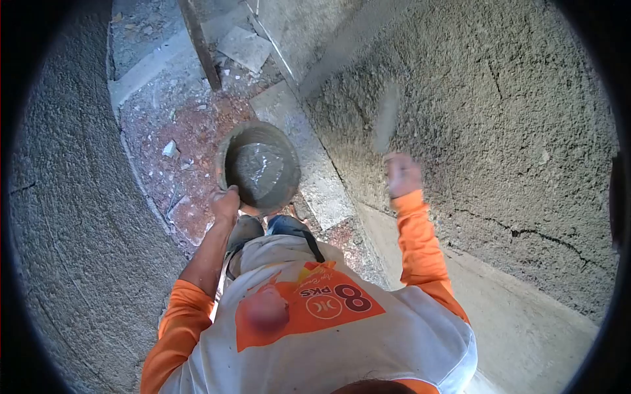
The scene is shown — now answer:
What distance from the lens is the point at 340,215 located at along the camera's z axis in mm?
1308

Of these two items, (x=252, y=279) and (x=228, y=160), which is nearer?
(x=252, y=279)

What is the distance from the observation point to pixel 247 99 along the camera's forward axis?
40.50 inches

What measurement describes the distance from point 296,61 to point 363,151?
1.870 ft

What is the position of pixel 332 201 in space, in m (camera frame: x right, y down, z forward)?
(0.089, -0.006, 1.275)

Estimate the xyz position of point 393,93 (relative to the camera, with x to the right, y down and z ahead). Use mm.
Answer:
(193, -281, 437)

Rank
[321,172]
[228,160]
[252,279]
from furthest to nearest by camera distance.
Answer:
[321,172] > [228,160] > [252,279]

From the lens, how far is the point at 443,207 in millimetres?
510

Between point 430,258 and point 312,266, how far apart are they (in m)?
0.236

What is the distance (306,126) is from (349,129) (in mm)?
434

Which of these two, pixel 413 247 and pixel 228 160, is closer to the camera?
pixel 413 247

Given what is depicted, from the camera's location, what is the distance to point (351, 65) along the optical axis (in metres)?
0.507

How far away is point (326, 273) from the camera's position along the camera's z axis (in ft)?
0.974

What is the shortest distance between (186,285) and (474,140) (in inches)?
24.31

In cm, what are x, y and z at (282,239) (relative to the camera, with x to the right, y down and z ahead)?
(-10.1, 10.1, 54.9)

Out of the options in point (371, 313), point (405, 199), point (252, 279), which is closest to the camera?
point (371, 313)

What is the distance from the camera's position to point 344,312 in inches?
8.41

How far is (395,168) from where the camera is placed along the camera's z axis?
36.3cm

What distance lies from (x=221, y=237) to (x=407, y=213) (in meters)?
0.364

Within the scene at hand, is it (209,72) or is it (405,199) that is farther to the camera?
(209,72)

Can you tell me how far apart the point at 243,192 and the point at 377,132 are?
0.465m

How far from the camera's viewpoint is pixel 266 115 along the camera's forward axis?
3.498ft

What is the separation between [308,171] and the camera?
1210 millimetres
